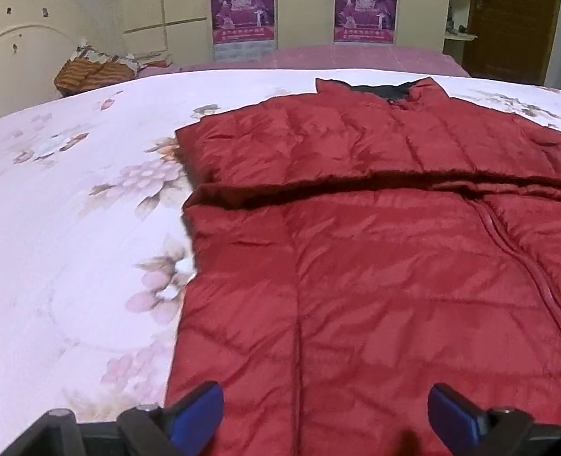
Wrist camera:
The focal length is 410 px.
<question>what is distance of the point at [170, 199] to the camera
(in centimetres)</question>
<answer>~34.1 centimetres</answer>
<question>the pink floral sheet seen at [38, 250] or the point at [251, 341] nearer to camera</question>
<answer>The point at [251, 341]</answer>
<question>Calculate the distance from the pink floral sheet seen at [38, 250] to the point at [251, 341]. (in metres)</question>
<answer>~0.219 metres</answer>
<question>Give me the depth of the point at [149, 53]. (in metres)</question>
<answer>~2.310 metres</answer>
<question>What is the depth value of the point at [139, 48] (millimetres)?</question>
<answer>~2280 millimetres</answer>
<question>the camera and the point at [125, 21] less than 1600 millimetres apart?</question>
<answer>No</answer>
